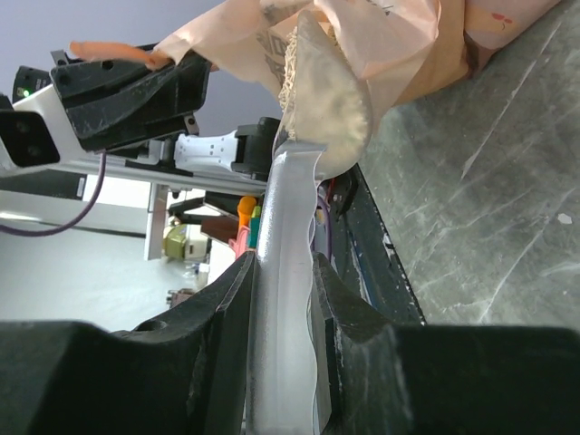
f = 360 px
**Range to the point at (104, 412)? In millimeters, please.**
Estimated at 39 millimeters.

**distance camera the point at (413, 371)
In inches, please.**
Approximately 1.2 inches.

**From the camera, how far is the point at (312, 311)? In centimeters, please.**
It's about 12.2 centimeters away.

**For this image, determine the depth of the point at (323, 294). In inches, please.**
The point at (323, 294) sits about 3.9 inches away.

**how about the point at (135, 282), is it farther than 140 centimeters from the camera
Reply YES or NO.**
YES

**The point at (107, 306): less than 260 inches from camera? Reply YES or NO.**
YES

